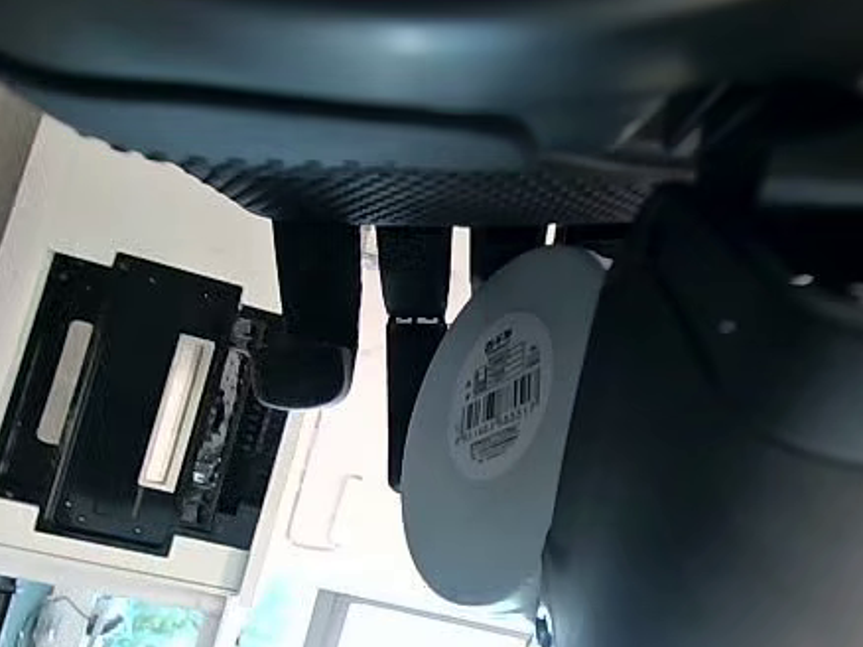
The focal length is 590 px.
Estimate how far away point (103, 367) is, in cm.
111.8
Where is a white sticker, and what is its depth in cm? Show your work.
Pixel: (507, 375)
Edges: (474, 477), (528, 314)
Size in pixels = sqrt((528 - 474)^2 + (477 - 314)^2) = 172 px
Actual size: about 2.8 cm
Distance = focal length * actual size / size in pixels = 590 * 2.8 / 172 = 9.6 cm
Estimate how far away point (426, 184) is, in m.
0.075
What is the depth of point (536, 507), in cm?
8.0
